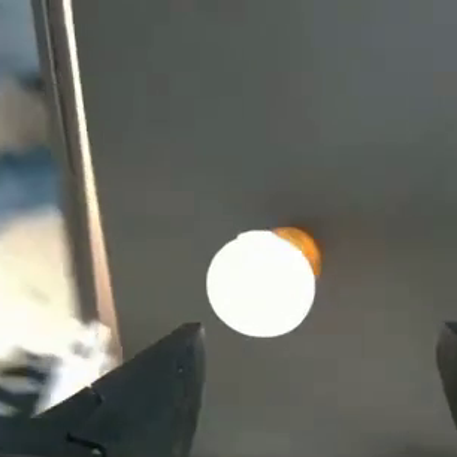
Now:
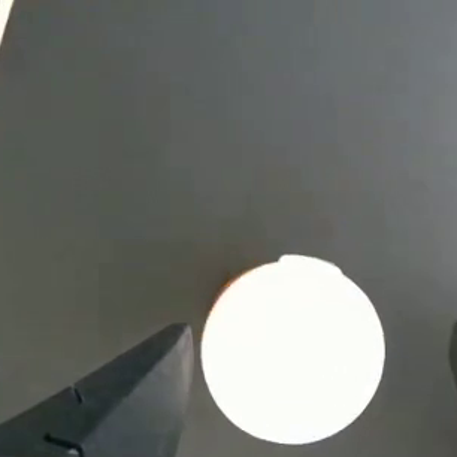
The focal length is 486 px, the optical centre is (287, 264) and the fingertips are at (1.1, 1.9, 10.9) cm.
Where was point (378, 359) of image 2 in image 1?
[307, 279]
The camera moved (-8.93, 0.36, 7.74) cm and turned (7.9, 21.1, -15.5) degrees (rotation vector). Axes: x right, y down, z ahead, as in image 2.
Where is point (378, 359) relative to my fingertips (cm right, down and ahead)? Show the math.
Match in image 1: (307, 279)
Lens distortion: small
With the camera's turn undone = (307, 279) rotated by (-7.9, -21.1, 15.5) degrees = (108, 329)
Parallax in x = 108 - 378 = -270 px
Pixels from centre = 108 - 287 = -179 px
Depth = (focal length × move right - pixels from centre × move ahead) / parallax = (486 × (-8.93) - (-179) × 7.74) / (-270) = (-4339.98 - (-1385.46)) / (-270) = -2954.52 / (-270) = 10.9 cm
Right of the camera = (x - centre x) × depth / focal length = (378 - 287) × 10.9 / 486 = 2.0 cm
Down from the camera = (y - centre y) × depth / focal length = (359 - 264) × 10.9 / 486 = 2.1 cm
From the fingertips = (right, down, depth) - fingertips = (2.0, 2.1, 10.9) - (1.1, 1.9, 10.9) = (0.9, 0.2, 0.0) cm
Between the fingers? yes
